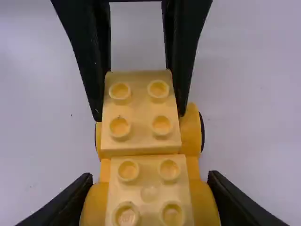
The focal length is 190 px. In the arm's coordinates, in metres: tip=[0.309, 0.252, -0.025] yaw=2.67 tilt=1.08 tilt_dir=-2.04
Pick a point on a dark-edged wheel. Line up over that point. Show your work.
Dark-edged wheel: at (202, 132)
Going straight down, the gripper lands at: (152, 183)
Gap right in the picture ≈ 0.028 m
Gap up in the picture ≈ 0.026 m
Picture right, in the arm's axes = (cos(yaw), sin(yaw)) = (cos(2.67), sin(2.67)) = (-0.891, 0.454)
Picture up, in the arm's axes = (-sin(yaw), cos(yaw)) = (-0.454, -0.891)
Move = gap right × picture right + gap up × picture up = 0.028 × (-0.891, 0.454) + 0.026 × (-0.454, -0.891) = (-0.037, -0.010) m
New position = tip + move = (0.309, 0.252) + (-0.037, -0.010) = (0.272, 0.242) m
Distance to move = √((-0.037)² + (-0.010)²) = 0.038 m
Lined up already (within 0.02 m)? 0.038 ≥ 0.02, so no
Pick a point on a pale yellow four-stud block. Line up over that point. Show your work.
Pale yellow four-stud block: at (141, 111)
Going straight down, the gripper lands at: (152, 183)
Gap right in the picture ≈ -0.004 m
Gap up in the picture ≈ 0.021 m
Picture right, in the arm's axes = (cos(yaw), sin(yaw)) = (cos(2.67), sin(2.67)) = (-0.891, 0.454)
Picture up, in the arm's axes = (-sin(yaw), cos(yaw)) = (-0.454, -0.891)
Move = gap right × picture right + gap up × picture up = -0.004 × (-0.891, 0.454) + 0.021 × (-0.454, -0.891) = (-0.006, -0.021) m
New position = tip + move = (0.309, 0.252) + (-0.006, -0.021) = (0.303, 0.231) m
Distance to move = √((-0.006)² + (-0.021)²) = 0.022 m
Lined up already (within 0.02 m)? 0.022 ≥ 0.02, so no
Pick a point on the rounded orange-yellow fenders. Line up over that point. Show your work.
Rounded orange-yellow fenders: at (95, 205)
Going straight down, the gripper lands at: (152, 183)
Gap right in the picture ≈ -0.023 m
Gap up in the picture ≈ -0.013 m
Picture right, in the arm's axes = (cos(yaw), sin(yaw)) = (cos(2.67), sin(2.67)) = (-0.891, 0.454)
Picture up, in the arm's axes = (-sin(yaw), cos(yaw)) = (-0.454, -0.891)
Move = gap right × picture right + gap up × picture up = -0.023 × (-0.891, 0.454) + (-0.013) × (-0.454, -0.891) = (0.026, 0.001) m
New position = tip + move = (0.309, 0.252) + (0.026, 0.001) = (0.335, 0.253) m
Distance to move = √(0.026² + 0.001²) = 0.026 m
Lined up already (within 0.02 m)? 0.026 ≥ 0.02, so no
